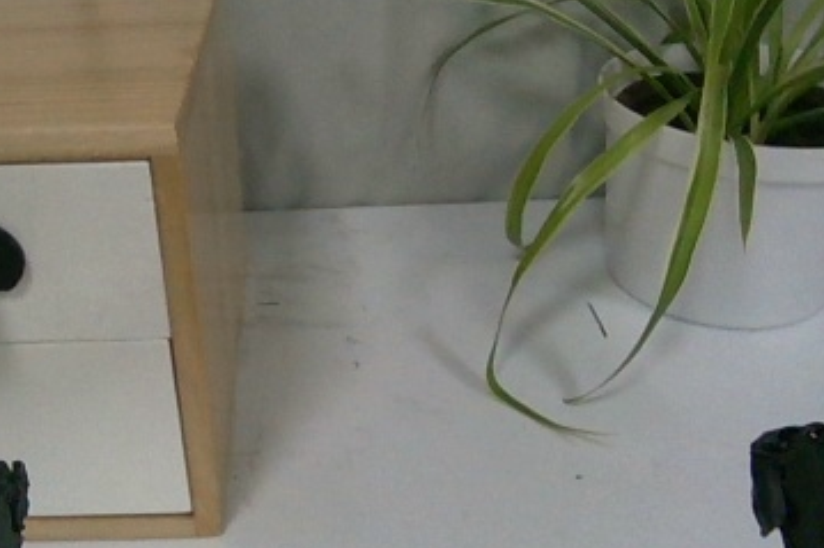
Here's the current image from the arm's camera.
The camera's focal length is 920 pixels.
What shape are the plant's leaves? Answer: They are long, narrow and curved, tapering to thin points.
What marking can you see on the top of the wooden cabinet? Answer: Faint wood grain lines
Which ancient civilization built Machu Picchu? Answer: The Inca
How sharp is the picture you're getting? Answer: It is a bit soft and grainy, but the main objects are still clear.
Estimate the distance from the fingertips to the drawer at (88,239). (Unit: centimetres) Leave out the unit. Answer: 25.8
